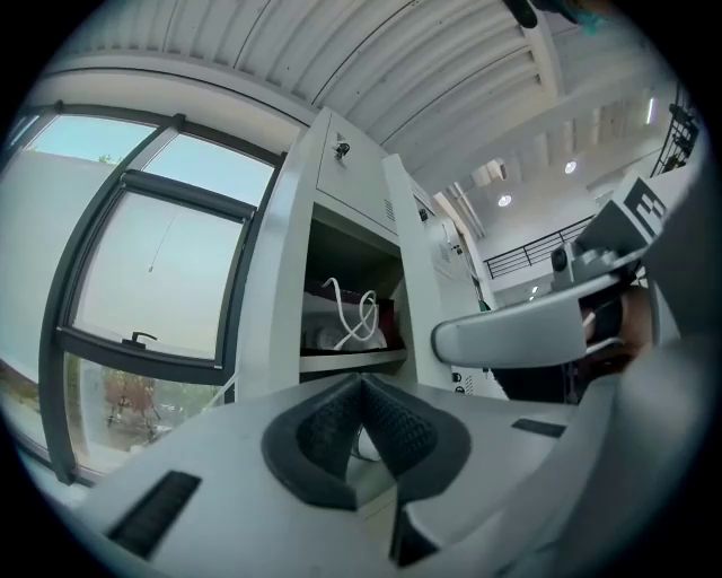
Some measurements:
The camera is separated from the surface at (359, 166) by 360 millimetres.
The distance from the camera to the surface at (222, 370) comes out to 549 millimetres.
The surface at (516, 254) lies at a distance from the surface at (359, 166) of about 7136 millimetres.
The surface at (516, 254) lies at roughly 4755 millimetres from the camera.
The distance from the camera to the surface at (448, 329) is 85 millimetres.
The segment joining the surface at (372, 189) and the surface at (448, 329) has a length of 369 millimetres.
